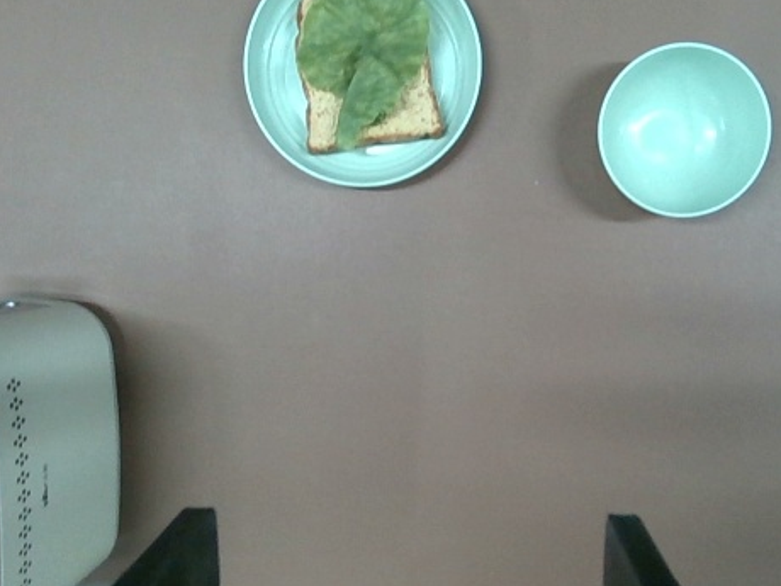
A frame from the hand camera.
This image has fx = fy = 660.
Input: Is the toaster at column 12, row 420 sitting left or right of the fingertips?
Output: Easy: left.
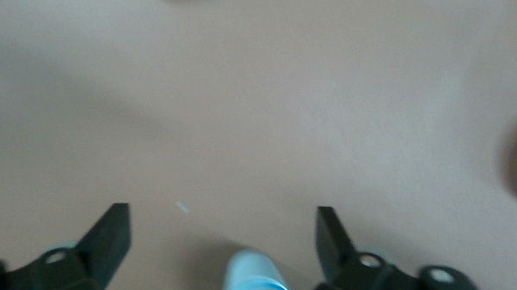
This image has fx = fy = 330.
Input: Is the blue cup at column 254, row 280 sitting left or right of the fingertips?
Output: Easy: right.
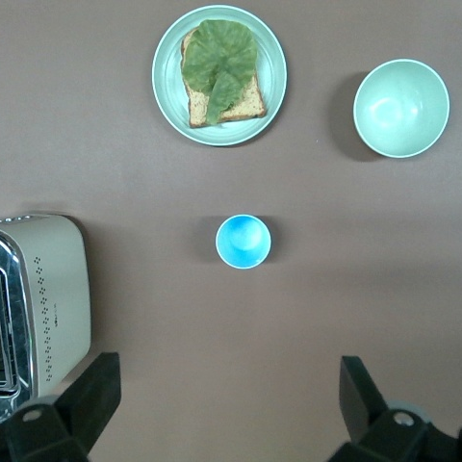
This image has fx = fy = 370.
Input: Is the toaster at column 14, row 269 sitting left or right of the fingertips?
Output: Easy: left.
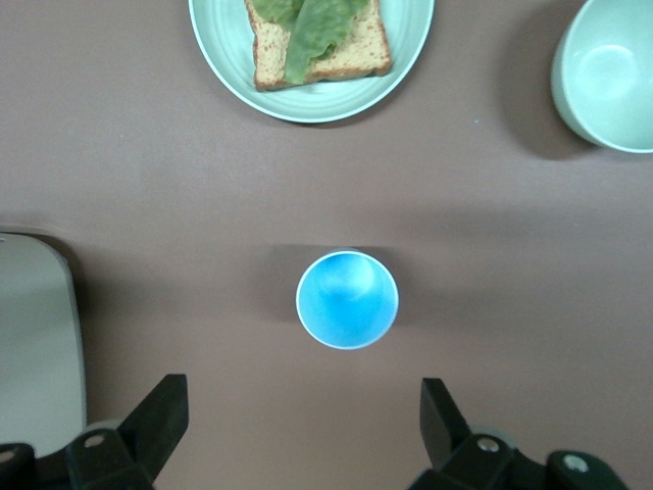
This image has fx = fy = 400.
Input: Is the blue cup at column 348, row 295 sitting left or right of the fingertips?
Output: Easy: right.
